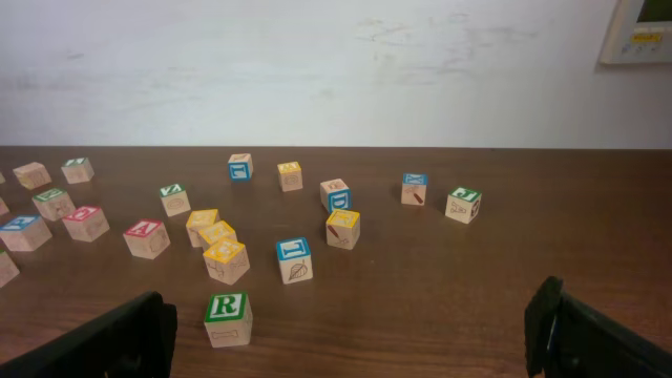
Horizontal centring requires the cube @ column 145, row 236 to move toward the right.
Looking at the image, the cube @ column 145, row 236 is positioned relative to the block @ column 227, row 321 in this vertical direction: up.
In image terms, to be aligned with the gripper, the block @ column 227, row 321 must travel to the right.
